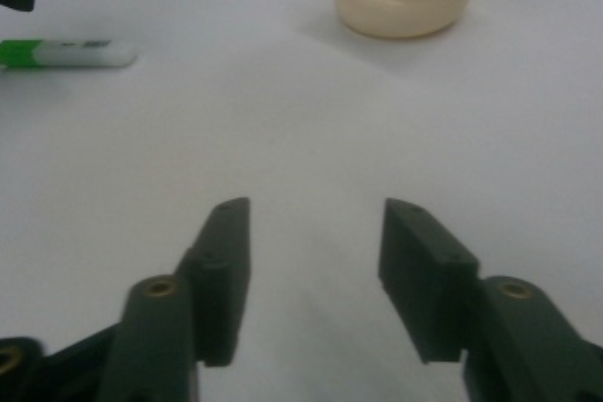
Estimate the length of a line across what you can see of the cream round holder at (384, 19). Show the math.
Physical size ≈ 8.4 cm
Edge pixels: (342, 19), (456, 19)
Apparent size = 456 - 342 = 114 px
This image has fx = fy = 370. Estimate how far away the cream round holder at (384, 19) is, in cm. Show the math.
Distance from the camera = focal length * physical size / apparent size = 370 * 8.4 / 114 = 27.3 cm
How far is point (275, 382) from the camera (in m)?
0.136
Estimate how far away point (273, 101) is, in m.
0.244
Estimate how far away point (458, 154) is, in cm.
19.9
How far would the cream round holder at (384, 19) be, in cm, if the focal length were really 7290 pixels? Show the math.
Distance from the camera = focal length * physical size / apparent size = 7290 * 8.4 / 114 = 537.2 cm
